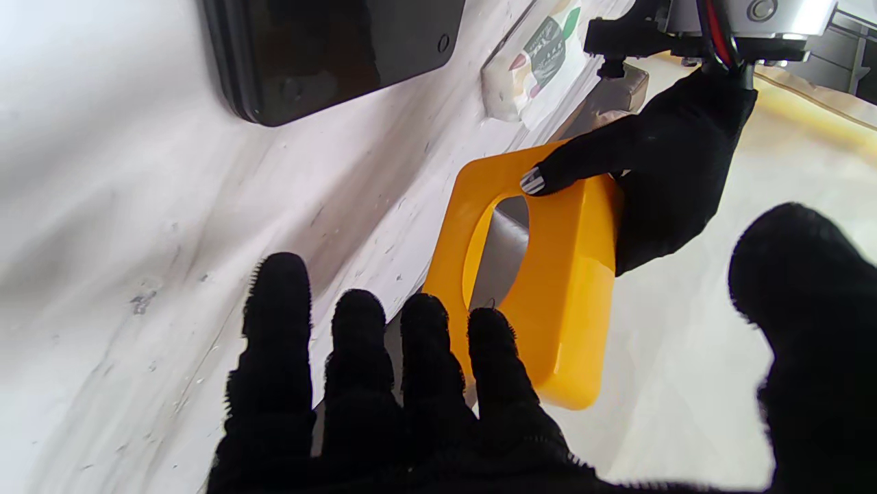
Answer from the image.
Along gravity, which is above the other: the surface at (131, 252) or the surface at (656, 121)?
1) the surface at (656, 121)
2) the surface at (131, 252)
1) the surface at (656, 121)
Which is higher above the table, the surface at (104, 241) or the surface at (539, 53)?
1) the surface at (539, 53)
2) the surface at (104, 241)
1) the surface at (539, 53)
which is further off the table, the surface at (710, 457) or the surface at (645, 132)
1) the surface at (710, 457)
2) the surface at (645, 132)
1) the surface at (710, 457)
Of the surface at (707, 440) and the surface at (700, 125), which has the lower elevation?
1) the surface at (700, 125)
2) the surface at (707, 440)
1) the surface at (700, 125)
